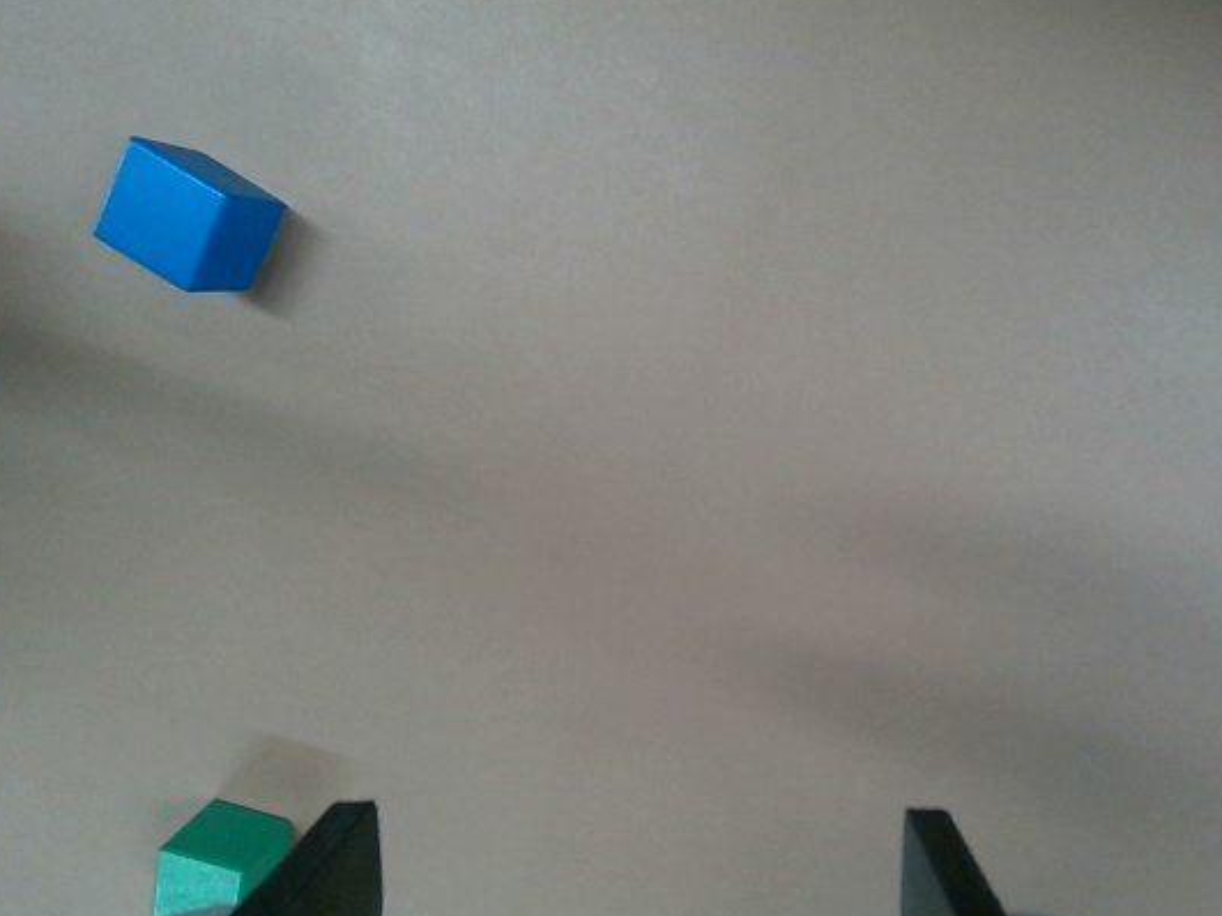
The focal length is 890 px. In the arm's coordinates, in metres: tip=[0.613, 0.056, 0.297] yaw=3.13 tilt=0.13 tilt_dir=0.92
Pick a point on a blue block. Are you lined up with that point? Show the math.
Blue block: at (185, 215)
Going straight down, the gripper lands at: (727, 495)
Offset right in the image ≈ -0.240 m
Offset up in the image ≈ 0.137 m
Image right, in the arm's axes = (cos(yaw), sin(yaw)) = (cos(3.13), sin(3.13)) = (-1.000, 0.012)
Image up, in the arm's axes = (-sin(yaw), cos(yaw)) = (-0.012, -1.000)
Move = offset right × image right + offset up × image up = -0.240 × (-1.000, 0.012) + 0.137 × (-0.012, -1.000) = (0.238, -0.140) m
Target = tip + move = (0.613, 0.056) + (0.238, -0.140) = (0.851, -0.084) m
Distance to move = √(0.238² + (-0.140)²) = 0.276 m
Lined up (within 0.02 m)? 0.276 ≥ 0.02, so no
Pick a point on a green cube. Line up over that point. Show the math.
Green cube: at (226, 848)
Going straight down, the gripper lands at: (727, 495)
Offset right in the image ≈ -0.279 m
Offset up in the image ≈ -0.197 m
Image right, in the arm's axes = (cos(yaw), sin(yaw)) = (cos(3.13), sin(3.13)) = (-1.000, 0.012)
Image up, in the arm's axes = (-sin(yaw), cos(yaw)) = (-0.012, -1.000)
Move = offset right × image right + offset up × image up = -0.279 × (-1.000, 0.012) + (-0.197) × (-0.012, -1.000) = (0.281, 0.194) m
Target = tip + move = (0.613, 0.056) + (0.281, 0.194) = (0.894, 0.250) m
Distance to move = √(0.281² + 0.194²) = 0.341 m
Lined up already (within 0.02 m)? 0.341 ≥ 0.02, so no
